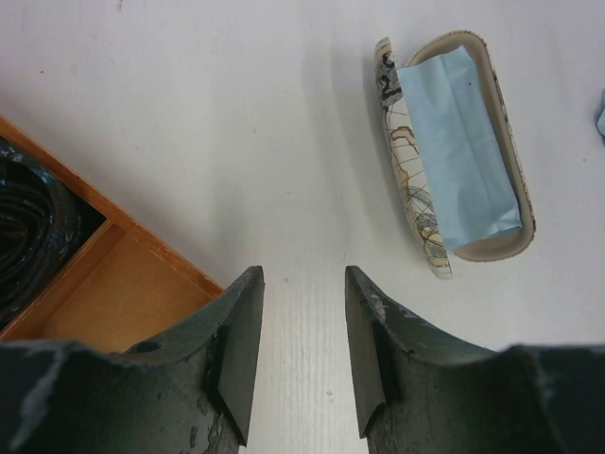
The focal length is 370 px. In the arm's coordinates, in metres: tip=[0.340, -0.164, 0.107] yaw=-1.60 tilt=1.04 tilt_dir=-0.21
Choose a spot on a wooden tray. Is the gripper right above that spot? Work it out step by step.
Wooden tray: at (125, 288)
Spot straight below the gripper: (262, 274)
Error right in the picture: about -0.081 m
Error up in the picture: about -0.007 m
Picture right, in the arm's axes = (cos(yaw), sin(yaw)) = (cos(-1.60), sin(-1.60)) = (-0.029, -1.000)
Picture up, in the arm's axes = (-sin(yaw), cos(yaw)) = (1.000, -0.029)
Move = error right * picture right + error up * picture up = -0.081 * (-0.029, -1.000) + (-0.007) * (1.000, -0.029) = (-0.005, 0.081) m
Target = tip + move = (0.340, -0.164) + (-0.005, 0.081) = (0.335, -0.083) m
Distance to move = sqrt((-0.005)^2 + 0.081^2) = 0.081 m
Lined up (within 0.02 m)? 0.081 >= 0.02, so no
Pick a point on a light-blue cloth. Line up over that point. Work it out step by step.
Light-blue cloth: at (475, 205)
Spot straight below the gripper: (262, 274)
Error right in the picture: about 0.145 m
Error up in the picture: about 0.046 m
Picture right, in the arm's axes = (cos(yaw), sin(yaw)) = (cos(-1.60), sin(-1.60)) = (-0.029, -1.000)
Picture up, in the arm's axes = (-sin(yaw), cos(yaw)) = (1.000, -0.029)
Move = error right * picture right + error up * picture up = 0.145 * (-0.029, -1.000) + 0.046 * (1.000, -0.029) = (0.042, -0.146) m
Target = tip + move = (0.340, -0.164) + (0.042, -0.146) = (0.382, -0.310) m
Distance to move = sqrt(0.042^2 + (-0.146)^2) = 0.152 m
Lined up before the move (within 0.02 m)? 0.152 >= 0.02, so no
